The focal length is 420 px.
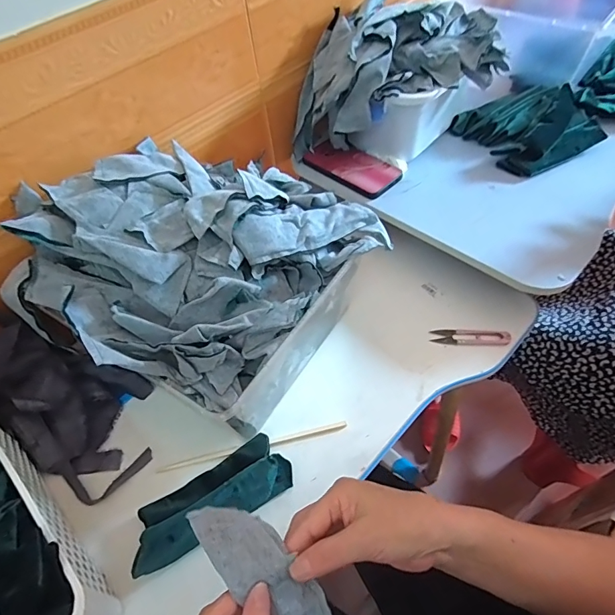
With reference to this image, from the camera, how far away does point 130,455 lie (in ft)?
1.677

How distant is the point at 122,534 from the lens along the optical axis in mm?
443

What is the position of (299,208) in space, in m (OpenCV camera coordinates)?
(-0.009, -0.117, 0.502)

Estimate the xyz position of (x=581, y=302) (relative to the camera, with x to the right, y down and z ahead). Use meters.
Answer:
(0.540, -0.009, 0.824)

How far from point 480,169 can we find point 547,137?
0.116m

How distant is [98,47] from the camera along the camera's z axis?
0.475 m

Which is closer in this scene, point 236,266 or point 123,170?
point 236,266

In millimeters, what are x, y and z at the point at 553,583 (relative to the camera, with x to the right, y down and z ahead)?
(183, 205, 302)

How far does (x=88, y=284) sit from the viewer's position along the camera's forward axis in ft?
1.461

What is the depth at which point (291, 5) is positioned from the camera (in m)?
0.626

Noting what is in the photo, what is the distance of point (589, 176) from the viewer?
663 mm

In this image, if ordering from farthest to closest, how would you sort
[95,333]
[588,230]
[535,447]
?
[535,447]
[588,230]
[95,333]

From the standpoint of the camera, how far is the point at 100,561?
0.433 m

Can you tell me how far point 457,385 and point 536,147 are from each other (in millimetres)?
422

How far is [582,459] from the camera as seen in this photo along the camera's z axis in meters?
0.930

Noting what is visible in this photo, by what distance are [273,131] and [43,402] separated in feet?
1.757

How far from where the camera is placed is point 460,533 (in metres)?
0.299

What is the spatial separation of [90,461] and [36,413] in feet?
0.285

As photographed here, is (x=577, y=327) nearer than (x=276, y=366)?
No

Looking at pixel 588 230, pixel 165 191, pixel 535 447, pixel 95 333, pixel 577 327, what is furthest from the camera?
pixel 535 447

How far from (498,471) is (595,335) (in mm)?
540

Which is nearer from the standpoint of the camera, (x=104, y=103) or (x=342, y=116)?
(x=104, y=103)

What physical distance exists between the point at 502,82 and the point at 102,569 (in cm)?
102.6
